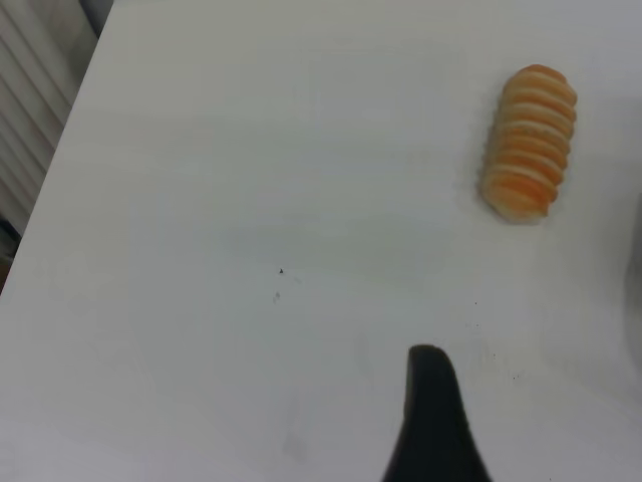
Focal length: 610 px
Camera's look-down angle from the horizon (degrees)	65
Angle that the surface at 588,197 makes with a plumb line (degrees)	90
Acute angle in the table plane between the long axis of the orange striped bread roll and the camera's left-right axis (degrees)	72
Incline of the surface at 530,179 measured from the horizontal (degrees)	13
